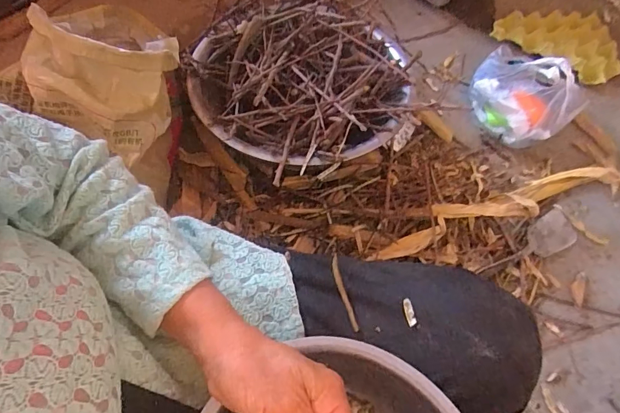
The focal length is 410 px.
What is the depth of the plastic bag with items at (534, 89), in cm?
75.9
